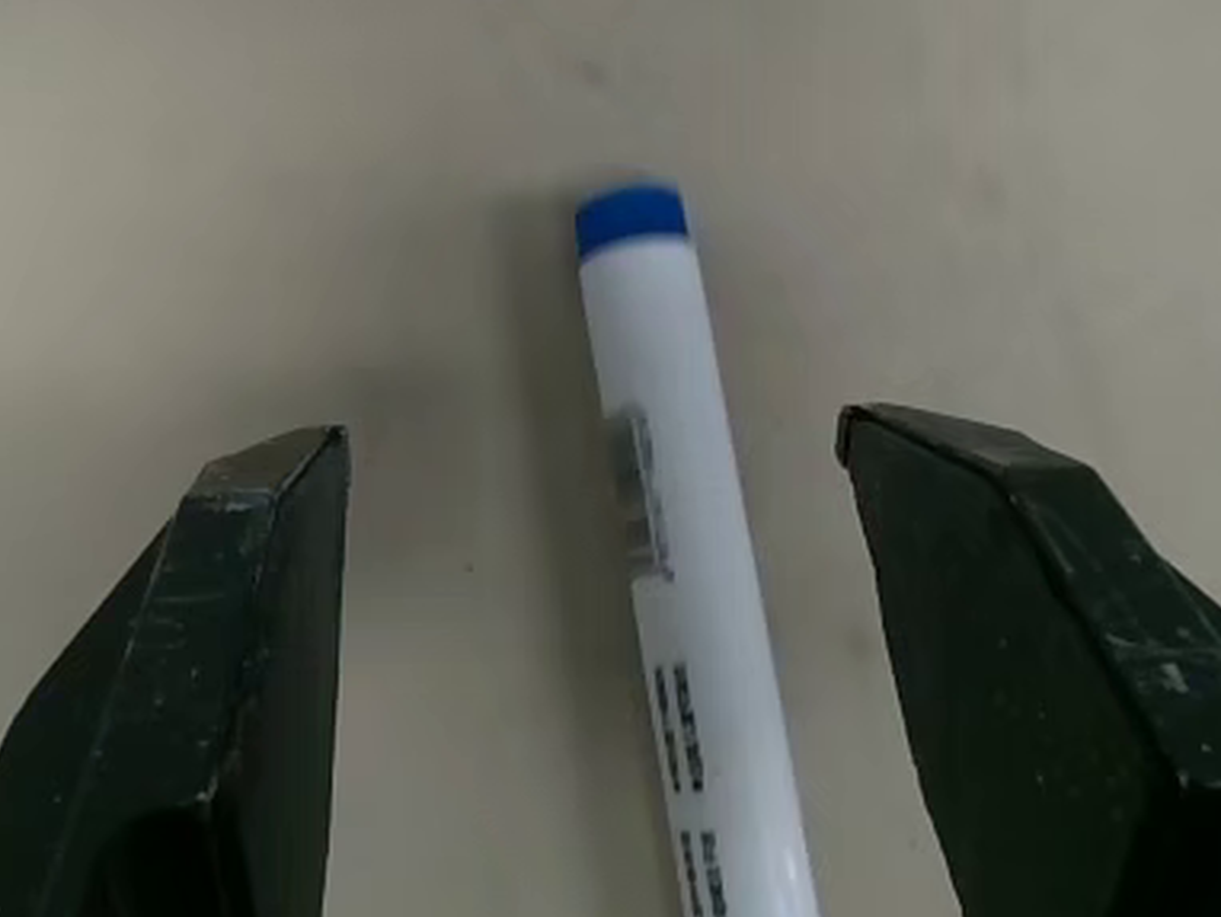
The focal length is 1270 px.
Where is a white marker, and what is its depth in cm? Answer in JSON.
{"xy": [723, 755], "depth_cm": 12.9}
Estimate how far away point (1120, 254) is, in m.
0.147
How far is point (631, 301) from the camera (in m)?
0.138
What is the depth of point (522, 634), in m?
0.144
